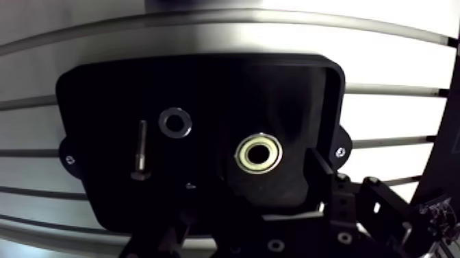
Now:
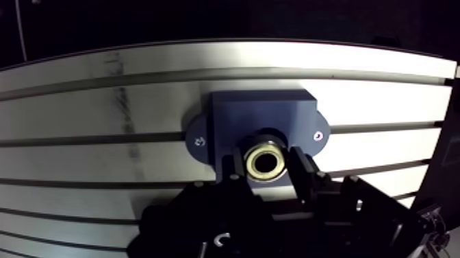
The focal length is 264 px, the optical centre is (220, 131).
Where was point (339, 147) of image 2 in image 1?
out of view
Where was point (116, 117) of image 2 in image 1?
out of view
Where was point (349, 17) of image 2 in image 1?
out of view
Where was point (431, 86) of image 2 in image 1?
out of view
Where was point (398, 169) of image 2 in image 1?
[419, 40]
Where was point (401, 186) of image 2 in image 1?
[428, 72]
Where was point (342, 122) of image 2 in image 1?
out of view
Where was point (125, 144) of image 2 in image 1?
out of view
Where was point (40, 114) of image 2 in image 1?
out of view
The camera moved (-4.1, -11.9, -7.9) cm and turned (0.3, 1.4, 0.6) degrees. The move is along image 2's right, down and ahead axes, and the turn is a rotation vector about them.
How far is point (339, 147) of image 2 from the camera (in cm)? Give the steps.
Same point in image 1: out of view, so can't triangulate
Depth by eye ~ 22.6 cm
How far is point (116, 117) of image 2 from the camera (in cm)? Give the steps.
Same point in image 1: out of view, so can't triangulate
Depth by eye ~ 20.2 cm
